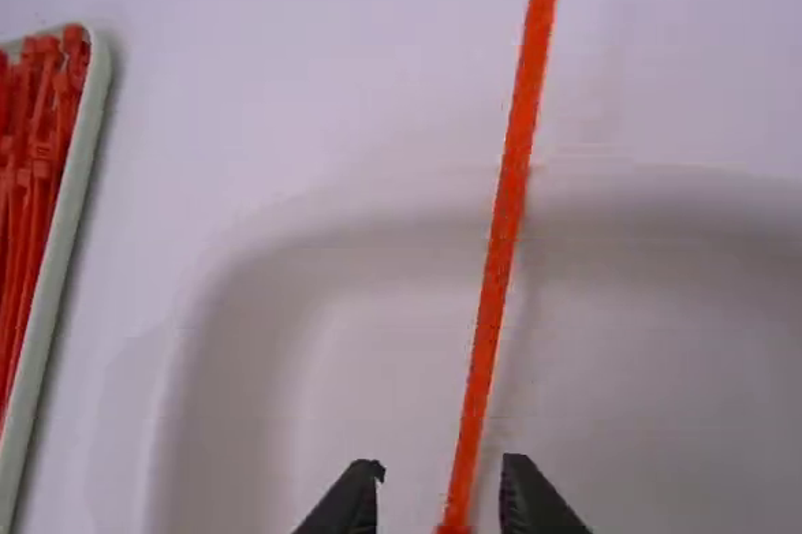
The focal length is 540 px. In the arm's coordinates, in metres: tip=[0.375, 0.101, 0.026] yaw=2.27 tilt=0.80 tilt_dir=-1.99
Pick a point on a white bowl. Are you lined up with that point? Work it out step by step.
White bowl: at (246, 366)
Going straight down, the gripper lands at: (532, 467)
Gap right in the picture ≈ -0.088 m
Gap up in the picture ≈ 0.030 m
Picture right, in the arm's axes = (cos(yaw), sin(yaw)) = (cos(2.27), sin(2.27)) = (-0.644, 0.765)
Picture up, in the arm's axes = (-sin(yaw), cos(yaw)) = (-0.765, -0.644)
Move = gap right × picture right + gap up × picture up = -0.088 × (-0.644, 0.765) + 0.030 × (-0.765, -0.644) = (0.034, -0.087) m
Goal = tip + move = (0.375, 0.101) + (0.034, -0.087) = (0.409, 0.014) m
Distance to move = √(0.034² + (-0.087)²) = 0.093 m
Lined up (within 0.02 m)? 0.093 ≥ 0.02, so no
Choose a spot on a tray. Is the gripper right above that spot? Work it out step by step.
Tray: at (60, 231)
Going straight down, the gripper lands at: (532, 467)
Gap right in the picture ≈ -0.216 m
Gap up in the picture ≈ 0.101 m
Picture right, in the arm's axes = (cos(yaw), sin(yaw)) = (cos(2.27), sin(2.27)) = (-0.644, 0.765)
Picture up, in the arm's axes = (-sin(yaw), cos(yaw)) = (-0.765, -0.644)
Move = gap right × picture right + gap up × picture up = -0.216 × (-0.644, 0.765) + 0.101 × (-0.765, -0.644) = (0.062, -0.230) m
Goal = tip + move = (0.375, 0.101) + (0.062, -0.230) = (0.437, -0.129) m
Distance to move = √(0.062² + (-0.230)²) = 0.238 m
Lined up (within 0.02 m)? 0.238 ≥ 0.02, so no
